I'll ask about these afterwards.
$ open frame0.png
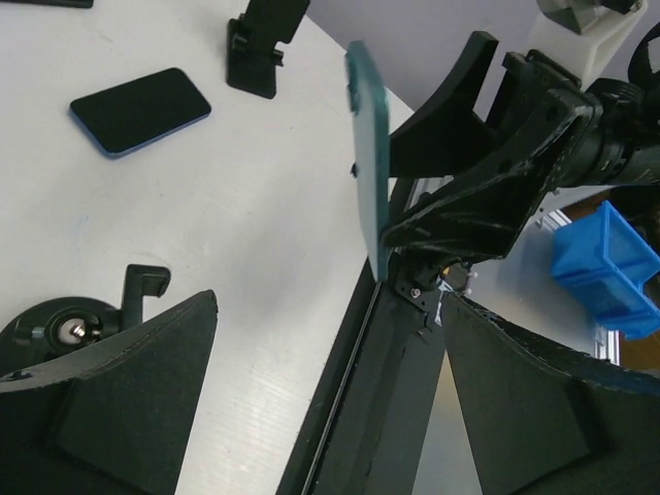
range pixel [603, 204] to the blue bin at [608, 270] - 14cm
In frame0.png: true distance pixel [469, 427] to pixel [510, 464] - 3cm
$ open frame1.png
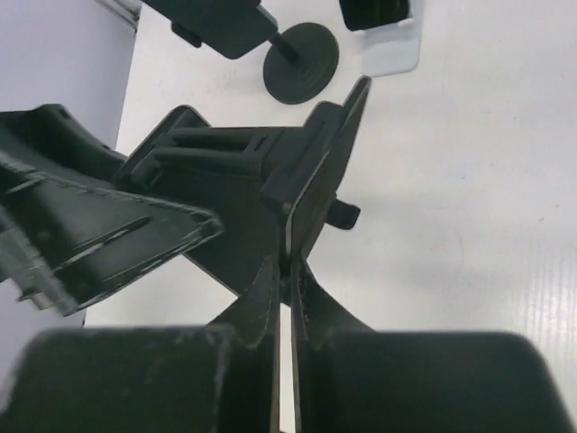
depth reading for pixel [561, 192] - 31cm
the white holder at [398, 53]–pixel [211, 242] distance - 34cm
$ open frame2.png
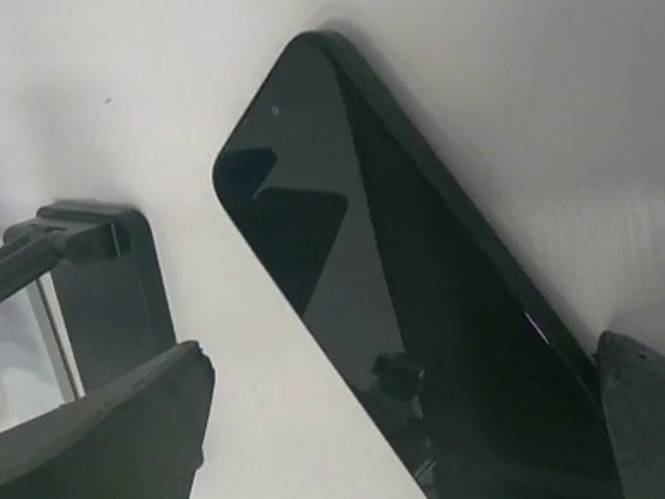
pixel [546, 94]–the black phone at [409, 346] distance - 8cm
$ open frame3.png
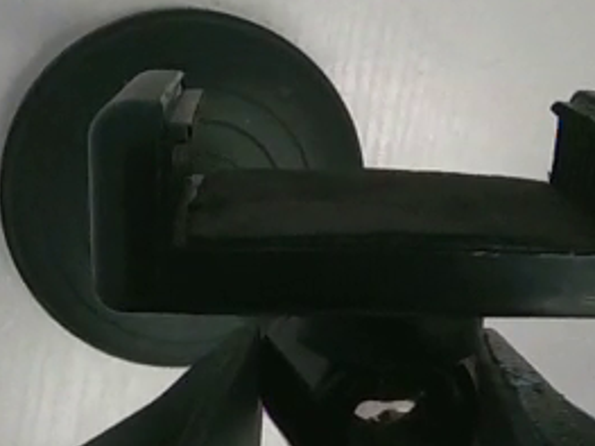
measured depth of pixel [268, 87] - 27cm
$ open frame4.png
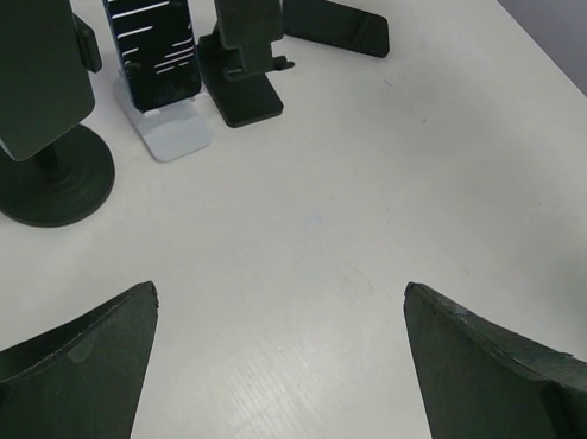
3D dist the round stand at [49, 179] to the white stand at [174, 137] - 13cm
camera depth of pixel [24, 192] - 41cm
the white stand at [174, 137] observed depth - 48cm
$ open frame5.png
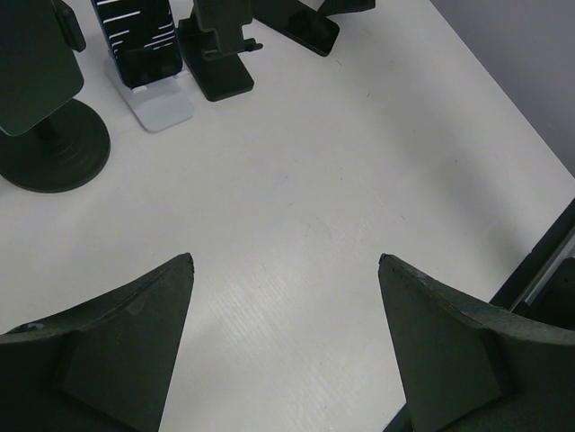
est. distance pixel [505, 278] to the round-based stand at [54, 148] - 60cm
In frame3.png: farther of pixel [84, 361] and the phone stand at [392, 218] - Pixel [84, 361]
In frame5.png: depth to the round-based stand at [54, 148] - 36cm
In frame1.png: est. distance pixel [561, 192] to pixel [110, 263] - 36cm
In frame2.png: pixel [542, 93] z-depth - 14cm
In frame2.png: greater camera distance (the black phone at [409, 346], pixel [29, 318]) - Pixel [29, 318]
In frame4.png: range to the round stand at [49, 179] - 41cm
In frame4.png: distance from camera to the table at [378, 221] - 51cm
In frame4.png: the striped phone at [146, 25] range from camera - 39cm
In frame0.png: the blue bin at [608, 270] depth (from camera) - 72cm
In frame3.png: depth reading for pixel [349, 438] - 12cm
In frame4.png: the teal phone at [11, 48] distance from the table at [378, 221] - 37cm
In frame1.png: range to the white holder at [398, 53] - 41cm
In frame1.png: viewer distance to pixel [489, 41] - 36cm
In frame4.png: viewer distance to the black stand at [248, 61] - 47cm
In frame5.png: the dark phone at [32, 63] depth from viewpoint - 23cm
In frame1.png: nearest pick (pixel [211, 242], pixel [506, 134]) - Pixel [211, 242]
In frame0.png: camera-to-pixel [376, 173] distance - 21cm
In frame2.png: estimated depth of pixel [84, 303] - 29cm
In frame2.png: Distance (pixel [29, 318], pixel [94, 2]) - 17cm
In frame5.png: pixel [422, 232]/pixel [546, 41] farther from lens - Pixel [546, 41]
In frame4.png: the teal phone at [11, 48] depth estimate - 25cm
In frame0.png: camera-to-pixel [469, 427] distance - 12cm
